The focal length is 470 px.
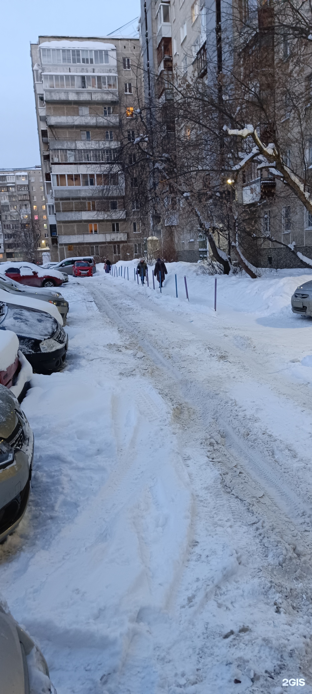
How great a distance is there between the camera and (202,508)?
12.4 feet

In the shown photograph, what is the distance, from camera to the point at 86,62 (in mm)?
56062

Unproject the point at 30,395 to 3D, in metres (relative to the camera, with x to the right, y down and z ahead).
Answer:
(-1.64, 0.64, 6.10)

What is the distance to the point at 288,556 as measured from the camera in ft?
10.3

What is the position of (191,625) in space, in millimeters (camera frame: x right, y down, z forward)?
(198, 1572, 2639)

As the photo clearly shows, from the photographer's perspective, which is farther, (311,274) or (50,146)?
(50,146)

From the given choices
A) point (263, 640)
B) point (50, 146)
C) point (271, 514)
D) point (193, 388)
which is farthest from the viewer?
point (50, 146)

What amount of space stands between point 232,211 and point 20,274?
11386 mm

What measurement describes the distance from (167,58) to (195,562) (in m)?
45.3

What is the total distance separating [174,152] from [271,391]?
1534 centimetres

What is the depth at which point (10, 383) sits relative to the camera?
5055 mm

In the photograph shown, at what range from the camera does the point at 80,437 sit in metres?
5.14

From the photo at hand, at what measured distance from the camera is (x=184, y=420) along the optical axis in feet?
18.7

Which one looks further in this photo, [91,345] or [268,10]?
[268,10]

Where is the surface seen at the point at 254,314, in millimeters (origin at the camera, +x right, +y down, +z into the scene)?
(2906, -970, 13734)

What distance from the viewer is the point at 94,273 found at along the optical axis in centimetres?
3800

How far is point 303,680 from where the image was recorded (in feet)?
7.50

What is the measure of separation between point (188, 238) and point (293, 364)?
3175 cm

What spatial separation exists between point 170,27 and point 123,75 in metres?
21.8

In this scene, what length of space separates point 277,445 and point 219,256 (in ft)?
59.6

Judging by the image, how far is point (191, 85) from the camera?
17.3m

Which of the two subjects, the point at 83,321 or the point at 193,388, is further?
the point at 83,321

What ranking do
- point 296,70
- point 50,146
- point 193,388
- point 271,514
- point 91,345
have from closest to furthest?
point 271,514 → point 193,388 → point 91,345 → point 296,70 → point 50,146
